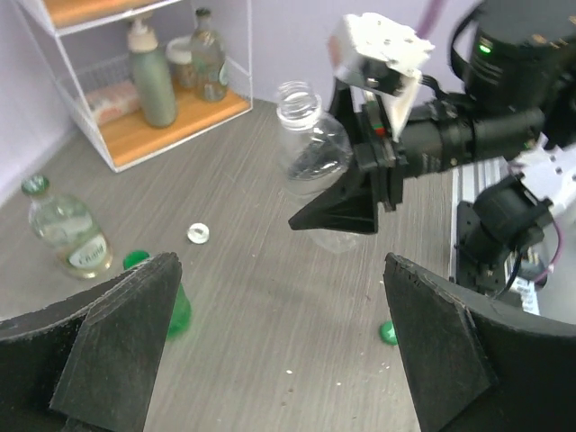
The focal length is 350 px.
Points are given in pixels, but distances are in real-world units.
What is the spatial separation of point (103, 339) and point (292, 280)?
0.431m

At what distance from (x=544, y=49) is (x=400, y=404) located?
1.278ft

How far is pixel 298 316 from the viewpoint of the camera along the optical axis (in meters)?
0.479

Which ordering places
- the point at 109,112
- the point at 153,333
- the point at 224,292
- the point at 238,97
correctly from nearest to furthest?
the point at 153,333 → the point at 224,292 → the point at 109,112 → the point at 238,97

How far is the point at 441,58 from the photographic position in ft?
2.082

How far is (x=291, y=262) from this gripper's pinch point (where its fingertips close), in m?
0.383

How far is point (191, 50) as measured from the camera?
0.656 meters

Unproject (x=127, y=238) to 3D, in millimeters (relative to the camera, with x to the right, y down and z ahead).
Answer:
(-245, 32, 534)

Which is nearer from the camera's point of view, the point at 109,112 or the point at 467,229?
the point at 467,229

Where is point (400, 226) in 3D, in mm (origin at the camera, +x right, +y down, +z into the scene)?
(183, 14, 582)

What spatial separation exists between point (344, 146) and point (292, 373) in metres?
0.301

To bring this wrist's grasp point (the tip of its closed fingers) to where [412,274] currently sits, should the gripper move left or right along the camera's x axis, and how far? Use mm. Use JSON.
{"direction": "right", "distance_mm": 45}

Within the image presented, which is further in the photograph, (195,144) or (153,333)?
(195,144)

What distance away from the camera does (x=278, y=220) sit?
0.574 meters

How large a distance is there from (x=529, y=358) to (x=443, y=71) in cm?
70.4

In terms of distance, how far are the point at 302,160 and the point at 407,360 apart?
169 millimetres

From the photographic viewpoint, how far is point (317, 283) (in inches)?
20.11

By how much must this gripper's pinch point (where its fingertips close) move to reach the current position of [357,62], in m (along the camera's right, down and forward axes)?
(0.044, -0.109, 0.057)

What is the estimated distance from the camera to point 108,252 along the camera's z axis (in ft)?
1.594

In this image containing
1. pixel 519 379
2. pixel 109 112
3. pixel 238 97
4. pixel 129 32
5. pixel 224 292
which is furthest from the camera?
pixel 238 97

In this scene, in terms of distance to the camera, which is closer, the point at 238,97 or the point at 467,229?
the point at 467,229

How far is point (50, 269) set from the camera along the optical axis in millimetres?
495

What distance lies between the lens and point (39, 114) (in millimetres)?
617

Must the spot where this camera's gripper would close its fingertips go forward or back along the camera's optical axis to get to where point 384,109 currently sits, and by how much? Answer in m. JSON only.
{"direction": "forward", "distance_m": 0.092}

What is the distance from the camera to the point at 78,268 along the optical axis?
1.509ft

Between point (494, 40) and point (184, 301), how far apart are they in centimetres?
38.4

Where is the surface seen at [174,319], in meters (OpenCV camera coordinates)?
(-0.135, 0.119, 0.413)
